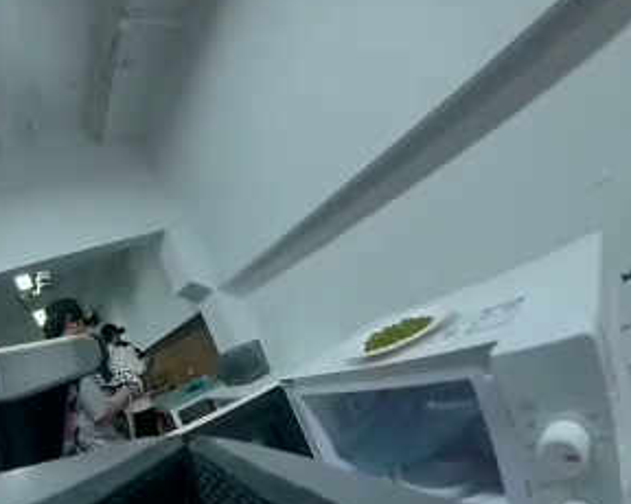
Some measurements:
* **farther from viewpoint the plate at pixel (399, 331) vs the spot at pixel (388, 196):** the spot at pixel (388, 196)
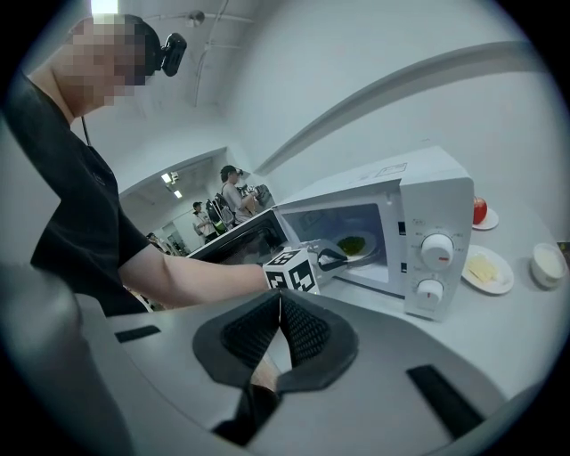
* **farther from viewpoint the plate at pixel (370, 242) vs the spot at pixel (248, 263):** the spot at pixel (248, 263)
